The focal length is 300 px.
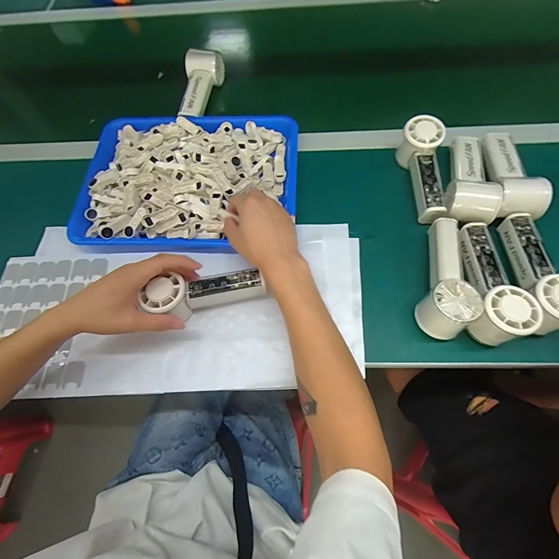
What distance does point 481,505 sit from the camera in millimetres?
456

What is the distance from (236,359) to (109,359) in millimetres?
168

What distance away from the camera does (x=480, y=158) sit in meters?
0.44

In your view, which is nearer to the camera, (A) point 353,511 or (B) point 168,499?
(A) point 353,511

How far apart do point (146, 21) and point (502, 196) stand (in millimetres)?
867

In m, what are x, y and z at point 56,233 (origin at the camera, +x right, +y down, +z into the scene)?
(-0.351, -0.074, 0.476)

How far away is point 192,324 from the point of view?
404 mm

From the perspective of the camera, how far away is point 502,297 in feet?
1.10

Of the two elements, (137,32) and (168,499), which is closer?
(168,499)

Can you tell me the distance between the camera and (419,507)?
76.8cm

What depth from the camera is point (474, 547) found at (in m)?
0.45

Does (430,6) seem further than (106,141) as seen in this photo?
Yes

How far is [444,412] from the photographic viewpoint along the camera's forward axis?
0.53m

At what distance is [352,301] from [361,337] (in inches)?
1.93

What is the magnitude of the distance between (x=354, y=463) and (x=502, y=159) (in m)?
0.46

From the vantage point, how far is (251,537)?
0.39 m

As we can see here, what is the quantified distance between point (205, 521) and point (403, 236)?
46.3cm

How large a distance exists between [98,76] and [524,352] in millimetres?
909

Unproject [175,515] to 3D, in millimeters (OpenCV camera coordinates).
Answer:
(-135, 306, 390)

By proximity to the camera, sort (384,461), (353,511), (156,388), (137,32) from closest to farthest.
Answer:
(353,511), (384,461), (156,388), (137,32)

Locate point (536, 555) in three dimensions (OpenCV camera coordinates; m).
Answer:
(0.332, 0.356, 0.385)

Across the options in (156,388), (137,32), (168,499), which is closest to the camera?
(156,388)

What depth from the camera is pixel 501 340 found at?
35.0 centimetres
